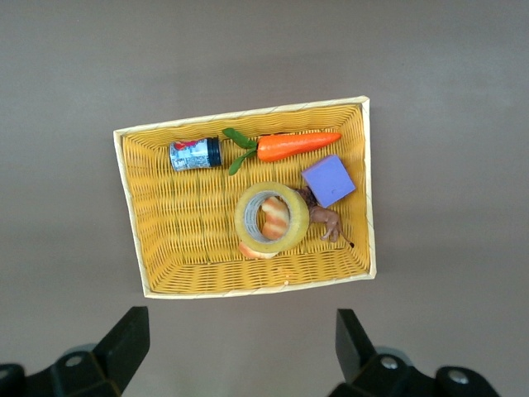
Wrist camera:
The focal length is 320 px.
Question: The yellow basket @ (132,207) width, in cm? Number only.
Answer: 38.4

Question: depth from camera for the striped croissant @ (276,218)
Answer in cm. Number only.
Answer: 53.5

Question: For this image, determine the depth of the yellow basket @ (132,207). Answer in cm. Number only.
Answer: 50.9

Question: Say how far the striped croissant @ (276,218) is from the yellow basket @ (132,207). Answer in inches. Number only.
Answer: 9.2

